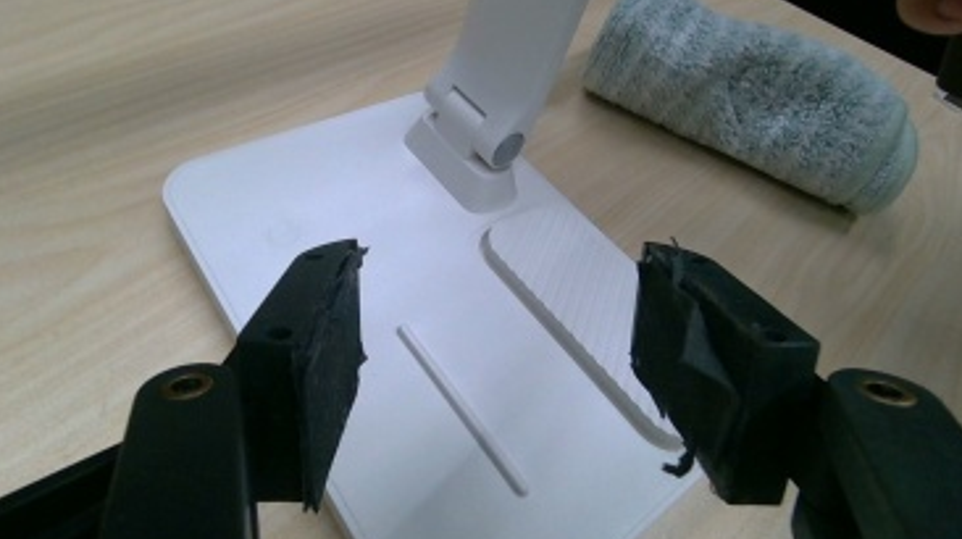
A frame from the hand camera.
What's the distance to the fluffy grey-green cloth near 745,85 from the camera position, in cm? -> Depth: 25.2 cm.
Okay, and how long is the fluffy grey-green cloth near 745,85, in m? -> Around 0.145 m, longest side.
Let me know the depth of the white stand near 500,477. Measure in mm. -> The depth is 155 mm.
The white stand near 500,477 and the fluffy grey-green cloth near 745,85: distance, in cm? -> Somewhere around 20.4 cm.
